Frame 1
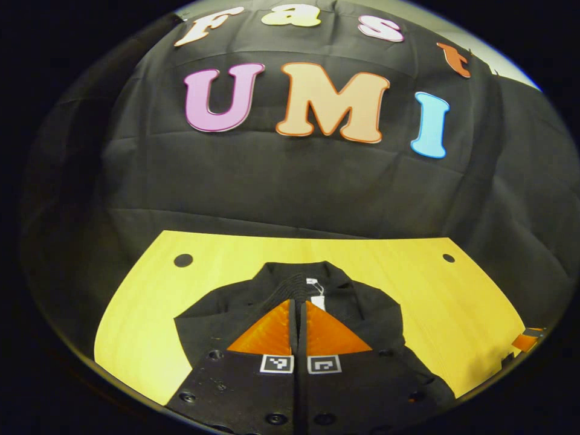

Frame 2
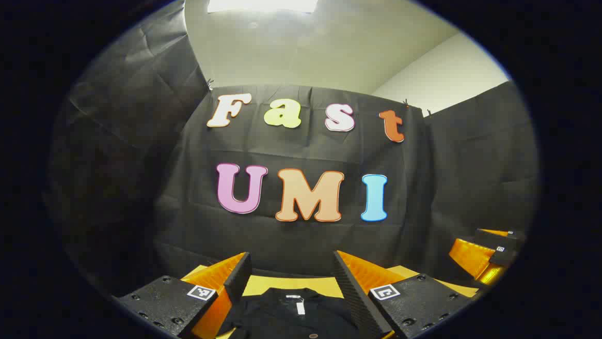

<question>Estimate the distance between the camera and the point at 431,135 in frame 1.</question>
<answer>460 mm</answer>
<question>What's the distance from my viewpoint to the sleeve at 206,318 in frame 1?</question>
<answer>263 mm</answer>
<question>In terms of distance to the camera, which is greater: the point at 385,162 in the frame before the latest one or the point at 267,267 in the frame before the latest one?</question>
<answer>the point at 385,162 in the frame before the latest one</answer>
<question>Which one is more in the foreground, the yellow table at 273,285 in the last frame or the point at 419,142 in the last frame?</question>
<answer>the yellow table at 273,285 in the last frame</answer>
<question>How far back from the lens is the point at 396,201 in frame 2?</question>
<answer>770 mm</answer>
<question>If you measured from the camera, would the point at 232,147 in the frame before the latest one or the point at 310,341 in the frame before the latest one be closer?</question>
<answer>the point at 310,341 in the frame before the latest one</answer>
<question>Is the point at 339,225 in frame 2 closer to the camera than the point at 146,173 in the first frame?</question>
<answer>no</answer>
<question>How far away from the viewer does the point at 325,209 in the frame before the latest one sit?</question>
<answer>636 mm</answer>
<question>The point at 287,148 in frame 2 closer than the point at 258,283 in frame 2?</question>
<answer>no</answer>
